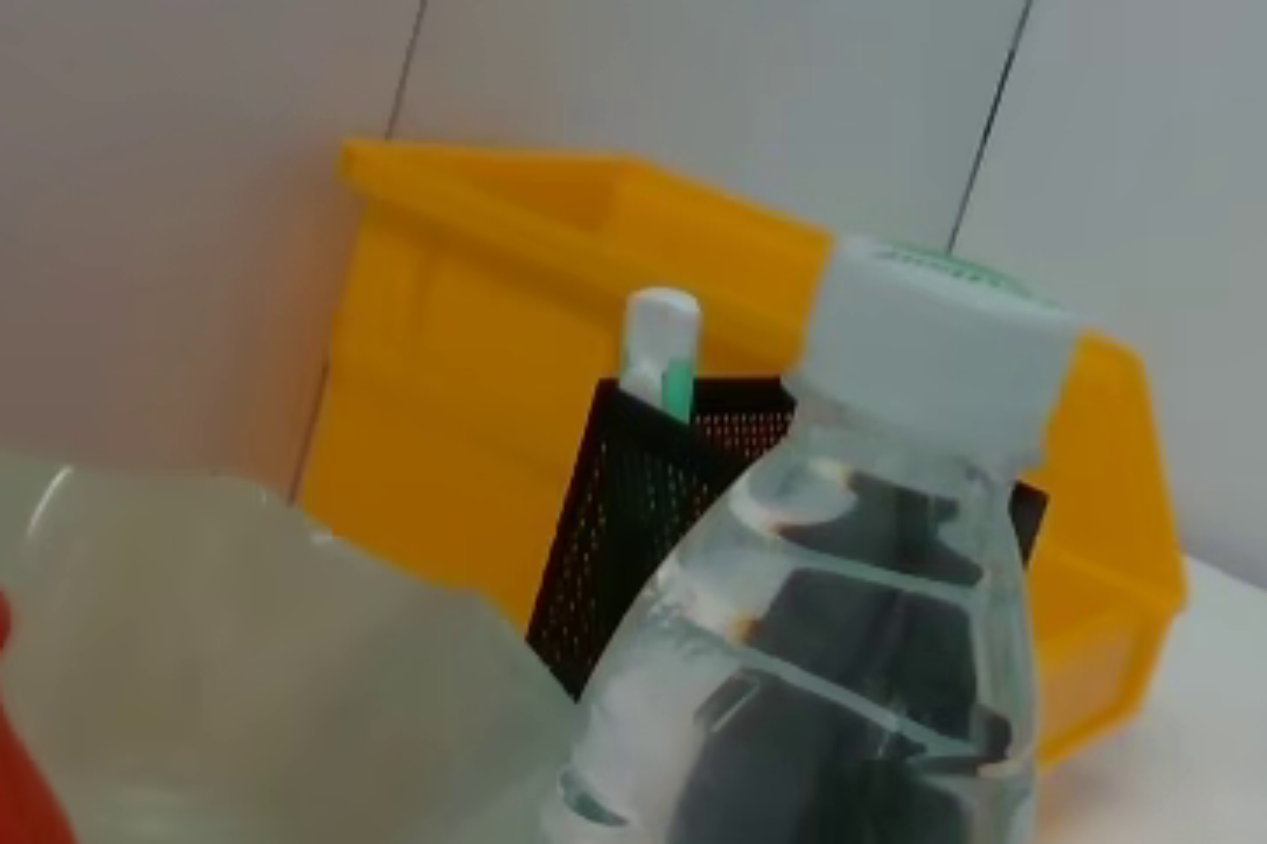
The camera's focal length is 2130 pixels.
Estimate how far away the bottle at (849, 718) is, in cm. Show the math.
Actual size ≈ 5.3 cm
Opposite edges: (605, 649), (1030, 769)
Apparent size = sqrt((1030 - 605)^2 + (769 - 649)^2) = 442 px
Distance = focal length * actual size / apparent size = 2130 * 5.3 / 442 = 25.5 cm
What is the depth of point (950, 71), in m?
0.908
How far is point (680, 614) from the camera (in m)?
0.256
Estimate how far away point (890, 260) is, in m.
0.252
